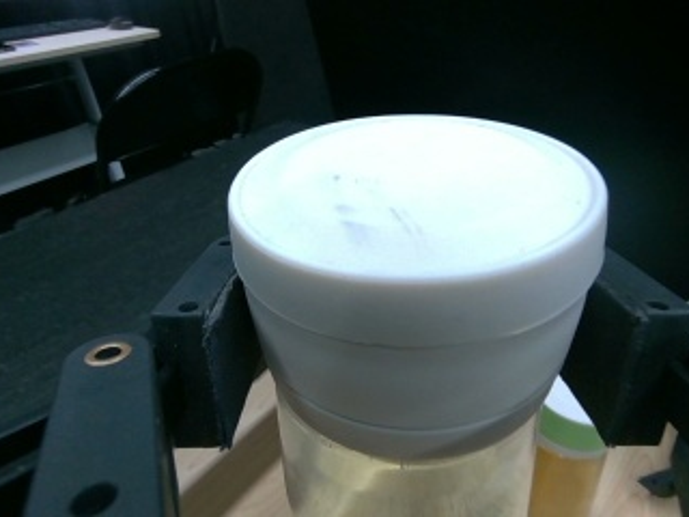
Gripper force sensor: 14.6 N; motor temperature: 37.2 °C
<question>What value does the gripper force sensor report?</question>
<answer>14.6 N</answer>
<question>Distance of the spot at pixel <431, 375> from the lens? Use m. Answer in JSON.</question>
<answer>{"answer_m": 0.065}</answer>
<question>i need the depth for the spot at pixel <229, 52>
Use m. Answer in JSON.</question>
<answer>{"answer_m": 0.999}</answer>
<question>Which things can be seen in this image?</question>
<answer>A white-lidded container, black gripper jaws, a second container with a green band, a wooden surface, a dark chair and a white desk with a keyboard are visible.</answer>
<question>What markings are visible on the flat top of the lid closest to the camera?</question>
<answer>Faint dark smudges</answer>
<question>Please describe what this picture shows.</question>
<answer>A black gripper holds a clear container of pale yellow contents by its large white lid, with a dark surface, a chair and a white desk in the background.</answer>
<question>What distance separates the spot at pixel <681, 354> from the camera? Use m. Answer in JSON.</question>
<answer>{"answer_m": 0.071}</answer>
<question>Depth of the white-lidded jar at pixel <414, 313> from the viewer? Use m. Answer in JSON.</question>
<answer>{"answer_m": 0.059}</answer>
